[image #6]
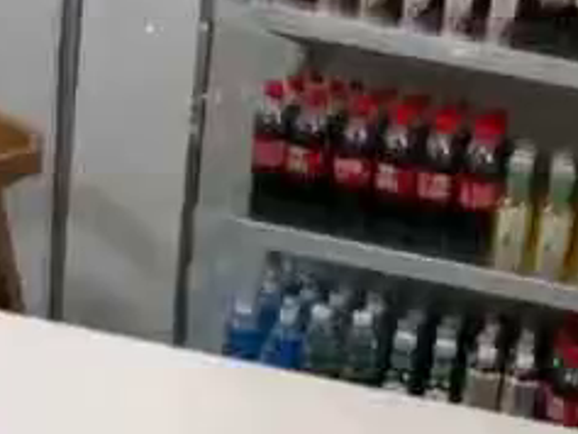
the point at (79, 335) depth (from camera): 0.71 meters.
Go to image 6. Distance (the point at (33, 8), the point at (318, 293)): 1.11 meters.
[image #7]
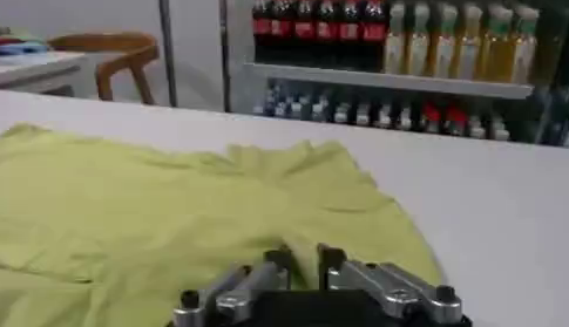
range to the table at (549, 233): 0.31 meters.
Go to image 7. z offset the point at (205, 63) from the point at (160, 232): 1.71 meters.
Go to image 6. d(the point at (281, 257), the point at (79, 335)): 1.02 meters.
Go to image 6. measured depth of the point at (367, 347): 1.42 meters.
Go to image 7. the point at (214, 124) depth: 0.55 meters.
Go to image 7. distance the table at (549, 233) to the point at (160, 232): 0.32 meters.
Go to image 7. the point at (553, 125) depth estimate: 1.03 meters.
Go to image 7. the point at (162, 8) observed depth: 1.96 meters.
